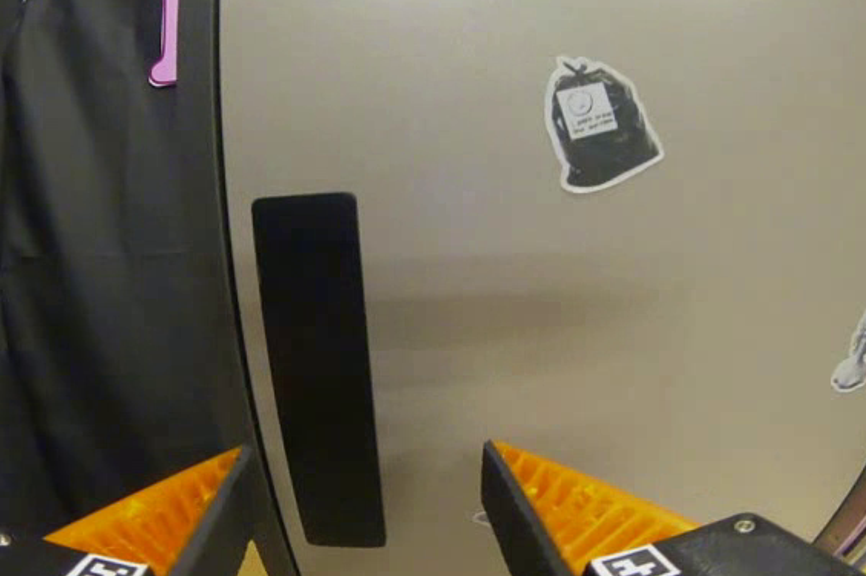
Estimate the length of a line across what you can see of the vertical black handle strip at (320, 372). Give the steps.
True size ≈ 3.5 cm
Opposite edges: (271, 377), (369, 368)
Apparent size = √((369 - 271)² + (377 - 368)²) = 98 px
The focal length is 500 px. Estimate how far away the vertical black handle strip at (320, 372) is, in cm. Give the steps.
Distance = focal length · true size / apparent size = 500 · 3.5 / 98 = 17.9 cm
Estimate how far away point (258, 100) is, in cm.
16.3
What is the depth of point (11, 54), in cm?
91.7
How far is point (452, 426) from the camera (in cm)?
16.9
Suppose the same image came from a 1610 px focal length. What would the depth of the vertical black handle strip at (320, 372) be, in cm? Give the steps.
Distance = focal length · true size / apparent size = 1610 · 3.5 / 98 = 57.5 cm
